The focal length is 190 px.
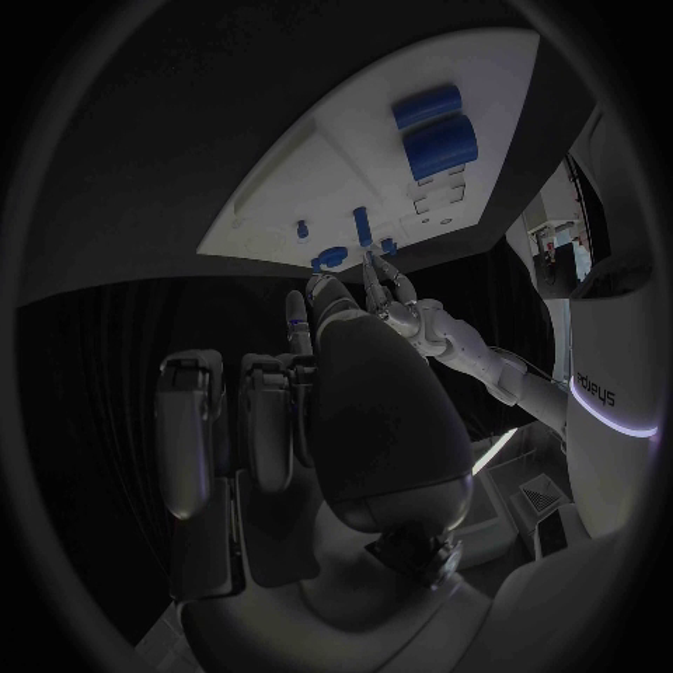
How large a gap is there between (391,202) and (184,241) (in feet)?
0.986

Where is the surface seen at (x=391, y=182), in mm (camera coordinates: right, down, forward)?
(76, -156, 201)

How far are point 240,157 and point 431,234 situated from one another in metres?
0.420

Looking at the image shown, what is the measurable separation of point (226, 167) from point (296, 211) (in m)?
0.086

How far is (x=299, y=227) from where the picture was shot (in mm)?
218

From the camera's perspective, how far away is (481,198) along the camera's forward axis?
9.36 inches

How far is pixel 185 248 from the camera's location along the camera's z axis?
0.716 ft

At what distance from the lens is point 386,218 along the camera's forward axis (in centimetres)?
28.8

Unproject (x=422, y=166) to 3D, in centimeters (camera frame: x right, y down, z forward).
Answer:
(8.1, -12.2, 13.0)

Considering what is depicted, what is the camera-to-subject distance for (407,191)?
0.221 metres

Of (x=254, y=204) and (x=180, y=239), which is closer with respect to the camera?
(x=254, y=204)

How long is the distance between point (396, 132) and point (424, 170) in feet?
0.124

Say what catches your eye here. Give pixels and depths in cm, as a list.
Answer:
- board [352,160]: 15.5 cm

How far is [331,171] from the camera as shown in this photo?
15.0 centimetres

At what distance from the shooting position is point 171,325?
61.7cm

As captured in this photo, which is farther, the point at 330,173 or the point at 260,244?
the point at 260,244

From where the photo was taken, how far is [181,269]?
0.860 feet

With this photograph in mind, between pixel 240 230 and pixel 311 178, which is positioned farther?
pixel 240 230
